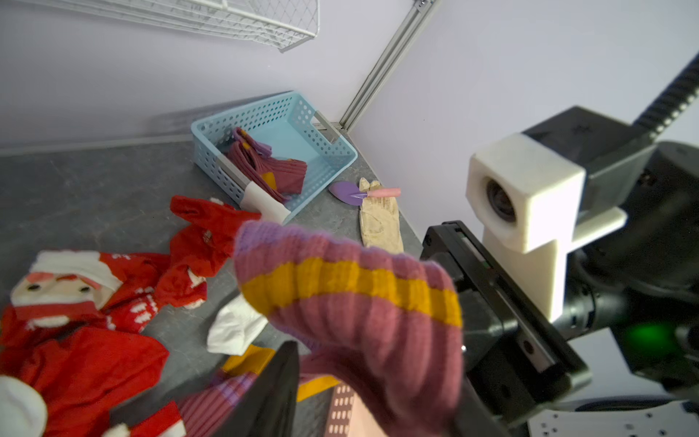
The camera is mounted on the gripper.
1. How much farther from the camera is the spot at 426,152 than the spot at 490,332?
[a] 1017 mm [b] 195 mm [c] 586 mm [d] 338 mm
c
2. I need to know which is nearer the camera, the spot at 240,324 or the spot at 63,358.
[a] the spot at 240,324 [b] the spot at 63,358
b
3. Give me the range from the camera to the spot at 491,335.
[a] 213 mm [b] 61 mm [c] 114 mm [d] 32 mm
c
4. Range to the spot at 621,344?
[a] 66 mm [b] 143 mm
b
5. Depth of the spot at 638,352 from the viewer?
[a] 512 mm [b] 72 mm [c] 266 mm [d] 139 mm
d
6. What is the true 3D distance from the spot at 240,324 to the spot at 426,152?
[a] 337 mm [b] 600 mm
b
